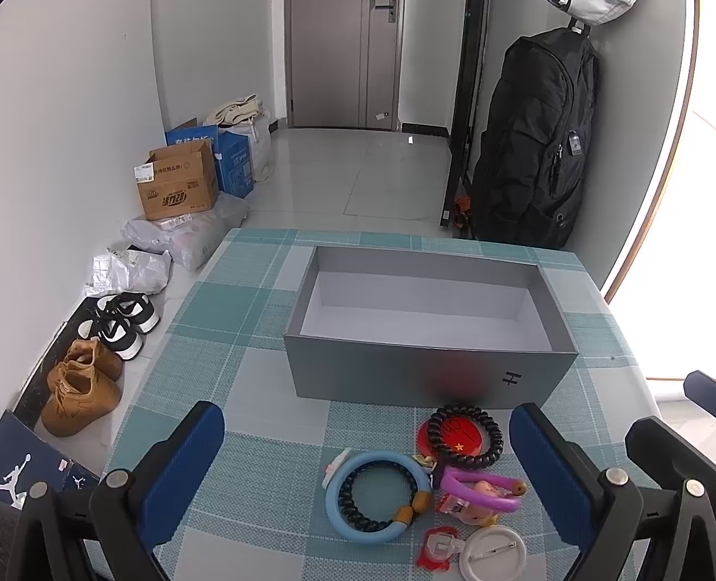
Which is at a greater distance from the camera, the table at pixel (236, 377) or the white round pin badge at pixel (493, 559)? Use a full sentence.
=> As for the table at pixel (236, 377) and the white round pin badge at pixel (493, 559), the farther away is the table.
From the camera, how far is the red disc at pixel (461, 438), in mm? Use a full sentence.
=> The distance between the lens and the red disc at pixel (461, 438) is 190 millimetres.
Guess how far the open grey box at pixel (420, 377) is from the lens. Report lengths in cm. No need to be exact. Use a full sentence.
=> From the viewpoint of this photo, the open grey box at pixel (420, 377) is 19 centimetres away.
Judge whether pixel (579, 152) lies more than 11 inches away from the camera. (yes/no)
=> Yes.
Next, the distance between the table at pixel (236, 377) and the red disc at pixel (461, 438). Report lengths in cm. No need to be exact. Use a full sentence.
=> The distance separating the table at pixel (236, 377) and the red disc at pixel (461, 438) is roughly 16 centimetres.
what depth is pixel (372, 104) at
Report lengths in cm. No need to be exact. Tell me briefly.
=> The z-distance from the camera to pixel (372, 104) is 220 centimetres.
